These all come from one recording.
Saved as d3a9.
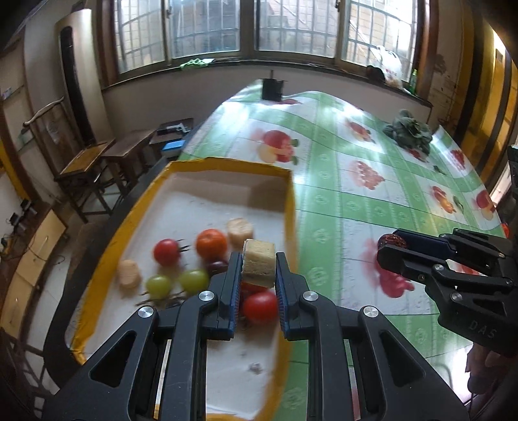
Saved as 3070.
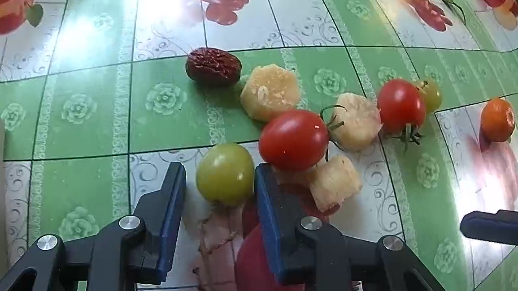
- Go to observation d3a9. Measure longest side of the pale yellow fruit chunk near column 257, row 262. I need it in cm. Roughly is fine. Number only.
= 3
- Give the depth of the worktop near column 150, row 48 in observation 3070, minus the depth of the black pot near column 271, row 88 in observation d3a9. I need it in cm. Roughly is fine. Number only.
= -28
